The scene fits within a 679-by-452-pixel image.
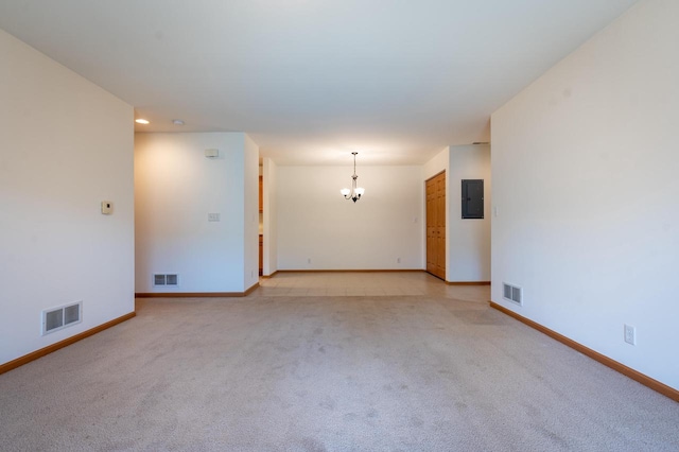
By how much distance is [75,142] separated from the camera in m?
3.01

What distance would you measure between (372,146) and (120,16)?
4.13 meters

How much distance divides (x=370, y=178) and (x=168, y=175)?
14.5 ft

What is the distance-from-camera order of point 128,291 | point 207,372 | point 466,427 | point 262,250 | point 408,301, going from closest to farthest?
point 466,427
point 207,372
point 128,291
point 408,301
point 262,250

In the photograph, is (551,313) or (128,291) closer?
(551,313)

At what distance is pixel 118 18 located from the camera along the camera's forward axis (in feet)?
7.28

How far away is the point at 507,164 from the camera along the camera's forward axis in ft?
12.5

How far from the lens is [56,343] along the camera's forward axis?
2.78m

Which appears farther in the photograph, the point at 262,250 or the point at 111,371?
the point at 262,250

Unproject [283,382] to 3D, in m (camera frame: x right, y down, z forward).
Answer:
(-0.39, 1.08, 2.15)

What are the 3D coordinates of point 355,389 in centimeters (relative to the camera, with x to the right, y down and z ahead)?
(11, 108, 204)

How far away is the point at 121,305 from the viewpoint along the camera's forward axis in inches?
143

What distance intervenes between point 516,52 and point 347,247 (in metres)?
5.52

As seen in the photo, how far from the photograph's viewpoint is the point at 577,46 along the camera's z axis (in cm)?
260

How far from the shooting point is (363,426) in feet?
5.46

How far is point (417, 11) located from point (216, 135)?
3680 mm

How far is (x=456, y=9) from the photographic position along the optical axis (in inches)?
83.7

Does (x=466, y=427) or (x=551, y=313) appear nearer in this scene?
(x=466, y=427)

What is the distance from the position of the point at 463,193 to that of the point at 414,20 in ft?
13.5

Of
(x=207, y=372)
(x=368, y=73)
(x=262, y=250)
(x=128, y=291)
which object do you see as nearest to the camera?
(x=207, y=372)

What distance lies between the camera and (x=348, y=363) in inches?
96.7

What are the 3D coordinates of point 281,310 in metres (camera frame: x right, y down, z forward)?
(-0.76, 1.11, 4.09)

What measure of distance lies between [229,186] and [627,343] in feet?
15.8
